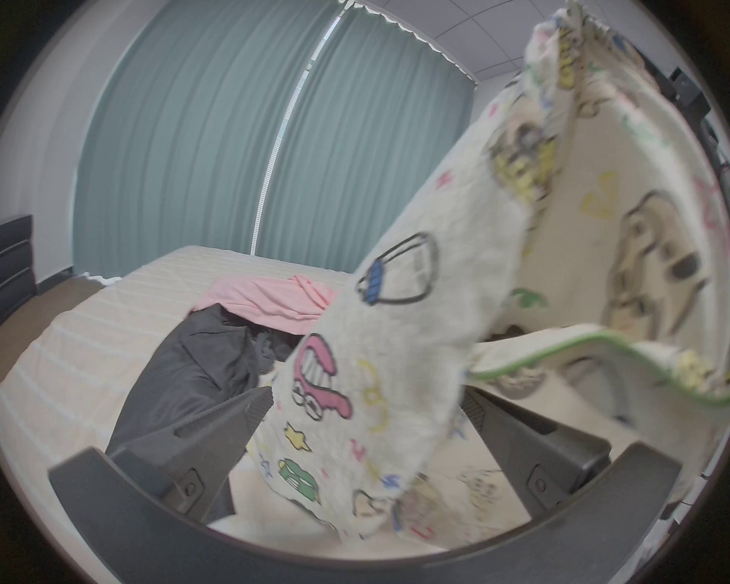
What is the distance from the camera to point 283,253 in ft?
4.475

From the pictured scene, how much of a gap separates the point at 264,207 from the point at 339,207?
550 millimetres

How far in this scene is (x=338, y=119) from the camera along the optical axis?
1.148 metres

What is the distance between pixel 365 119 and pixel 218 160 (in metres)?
1.105

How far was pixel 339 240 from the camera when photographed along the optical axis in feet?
4.956

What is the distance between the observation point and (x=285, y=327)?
0.353m

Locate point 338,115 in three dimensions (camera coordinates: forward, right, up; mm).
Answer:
(1134, -191, 1291)

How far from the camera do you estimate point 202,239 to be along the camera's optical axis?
1083 mm

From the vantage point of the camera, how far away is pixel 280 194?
1.212m

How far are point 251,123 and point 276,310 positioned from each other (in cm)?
141.4

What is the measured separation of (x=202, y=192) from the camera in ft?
3.209

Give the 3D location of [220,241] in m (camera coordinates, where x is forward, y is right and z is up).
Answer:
(1.143, -0.986, 0.346)

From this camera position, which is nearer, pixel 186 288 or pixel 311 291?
pixel 311 291

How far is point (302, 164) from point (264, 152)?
10.95 inches

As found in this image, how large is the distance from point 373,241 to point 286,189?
0.790m

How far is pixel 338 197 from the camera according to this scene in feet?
4.546

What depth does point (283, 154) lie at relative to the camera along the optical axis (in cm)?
111.6

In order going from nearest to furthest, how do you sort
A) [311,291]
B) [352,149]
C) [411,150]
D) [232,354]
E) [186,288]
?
[232,354] → [311,291] → [186,288] → [352,149] → [411,150]

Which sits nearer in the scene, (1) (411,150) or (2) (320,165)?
(2) (320,165)

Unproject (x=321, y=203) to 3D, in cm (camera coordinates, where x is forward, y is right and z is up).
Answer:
(135.2, -31.6, 64.9)

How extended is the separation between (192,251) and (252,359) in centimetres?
94.1

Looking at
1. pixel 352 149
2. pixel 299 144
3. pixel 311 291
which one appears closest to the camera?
pixel 311 291

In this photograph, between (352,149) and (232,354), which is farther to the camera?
(352,149)
